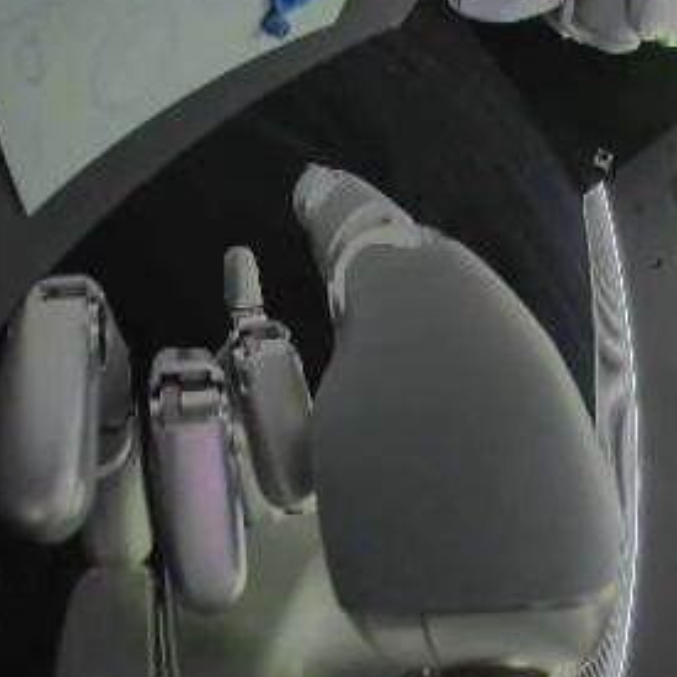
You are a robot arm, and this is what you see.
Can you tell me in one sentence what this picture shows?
A grey robotic hand with jointed fingers is seen up close over a dark surface, with part of a pale board and a small blue object at the top left.
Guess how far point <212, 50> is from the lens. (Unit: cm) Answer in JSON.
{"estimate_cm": 21.8}
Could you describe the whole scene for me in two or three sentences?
A grey mechanical hand with rounded, jointed fingers fills much of the view above a dark surface. At the top left is part of a pale, whitish surface with a small blue object on it, and more light-coloured rounded parts peek in at the top right. A bright, narrow strip runs down the right side.
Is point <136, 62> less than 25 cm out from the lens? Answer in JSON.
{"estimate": true}
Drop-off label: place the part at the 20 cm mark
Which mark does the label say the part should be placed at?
The part should be placed at the 20 cm mark.
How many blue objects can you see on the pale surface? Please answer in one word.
One
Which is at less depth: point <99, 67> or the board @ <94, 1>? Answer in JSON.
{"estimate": "board @ <94, 1>"}
